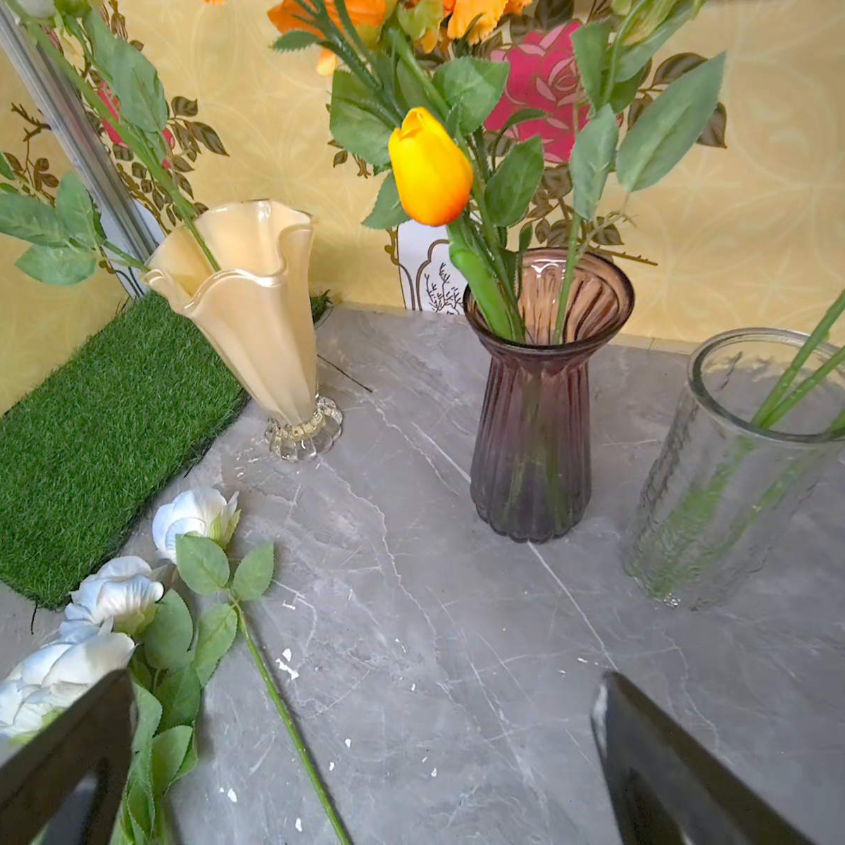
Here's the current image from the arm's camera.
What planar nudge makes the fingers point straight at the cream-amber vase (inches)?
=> left: 3.3, up: 0.0
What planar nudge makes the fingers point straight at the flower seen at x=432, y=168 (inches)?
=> right: 1.2, up: 3.5
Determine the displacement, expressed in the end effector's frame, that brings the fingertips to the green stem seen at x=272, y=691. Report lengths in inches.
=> left: 2.6, down: 10.0, forward: 7.2
